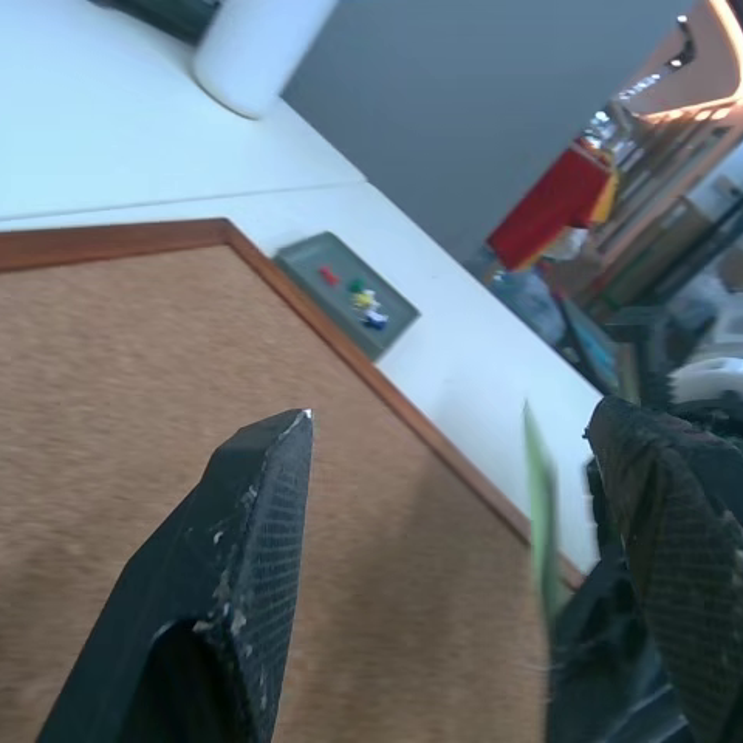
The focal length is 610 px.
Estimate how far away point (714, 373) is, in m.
0.182
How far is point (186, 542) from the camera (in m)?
0.066
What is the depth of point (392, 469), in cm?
27.8
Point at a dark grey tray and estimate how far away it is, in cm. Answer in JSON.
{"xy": [302, 259], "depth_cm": 38.7}
